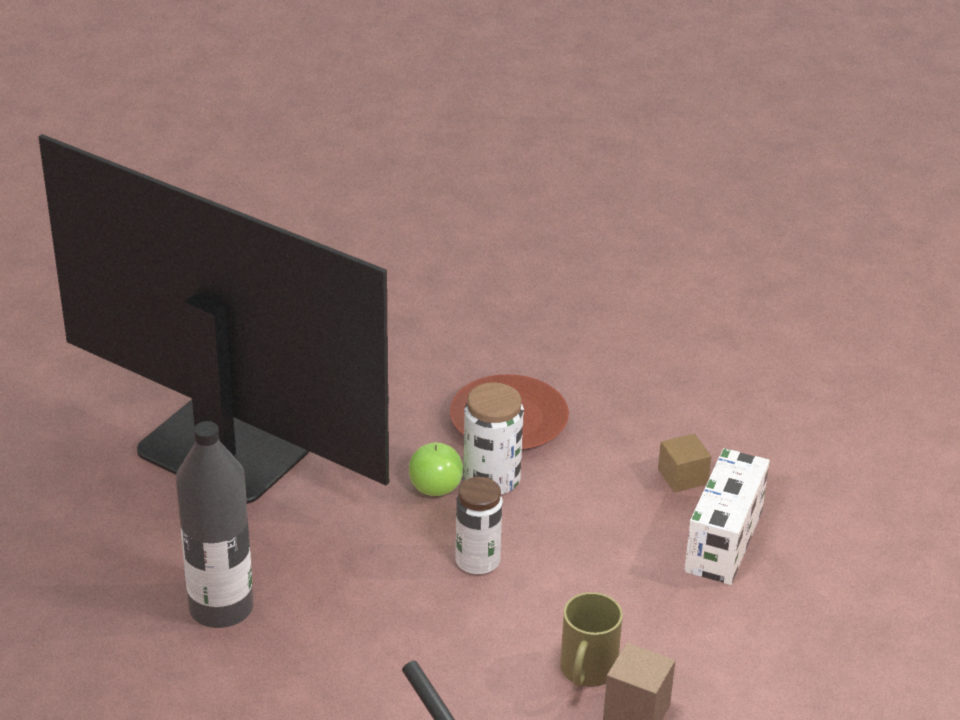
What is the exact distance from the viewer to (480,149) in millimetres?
3577

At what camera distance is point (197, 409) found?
9.258ft

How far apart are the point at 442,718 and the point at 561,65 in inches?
71.46

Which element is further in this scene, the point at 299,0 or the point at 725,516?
the point at 299,0

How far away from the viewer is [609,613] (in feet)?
8.326

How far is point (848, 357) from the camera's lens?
3102 millimetres

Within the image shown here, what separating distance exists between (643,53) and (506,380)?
1.113 metres

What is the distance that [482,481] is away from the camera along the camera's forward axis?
8.675ft

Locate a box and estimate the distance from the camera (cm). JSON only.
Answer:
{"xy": [638, 685], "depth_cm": 242.0}

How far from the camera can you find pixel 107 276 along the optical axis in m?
2.820

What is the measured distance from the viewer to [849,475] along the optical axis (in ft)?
9.430

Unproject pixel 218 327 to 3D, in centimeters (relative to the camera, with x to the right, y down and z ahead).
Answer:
(-36.5, -4.5, 270.7)

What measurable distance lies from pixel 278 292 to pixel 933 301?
1190 mm

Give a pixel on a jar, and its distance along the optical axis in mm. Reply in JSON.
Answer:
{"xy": [493, 435], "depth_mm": 2745}

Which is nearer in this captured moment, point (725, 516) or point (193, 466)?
point (193, 466)

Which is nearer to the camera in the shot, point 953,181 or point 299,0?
point 953,181

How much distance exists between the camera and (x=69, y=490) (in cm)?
281.2

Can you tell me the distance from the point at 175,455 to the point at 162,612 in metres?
0.314

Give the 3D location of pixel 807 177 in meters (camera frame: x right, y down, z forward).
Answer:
(0.595, -0.331, 3.524)
